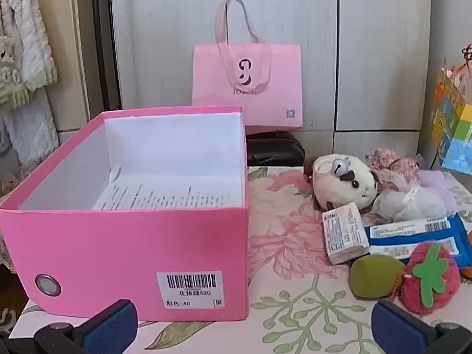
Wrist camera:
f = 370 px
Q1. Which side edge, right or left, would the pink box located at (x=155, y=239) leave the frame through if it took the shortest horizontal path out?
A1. left

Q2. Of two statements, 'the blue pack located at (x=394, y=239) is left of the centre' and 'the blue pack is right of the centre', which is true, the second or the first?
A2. the second

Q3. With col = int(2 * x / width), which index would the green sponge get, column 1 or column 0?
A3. column 1

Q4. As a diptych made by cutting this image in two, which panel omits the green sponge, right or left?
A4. left

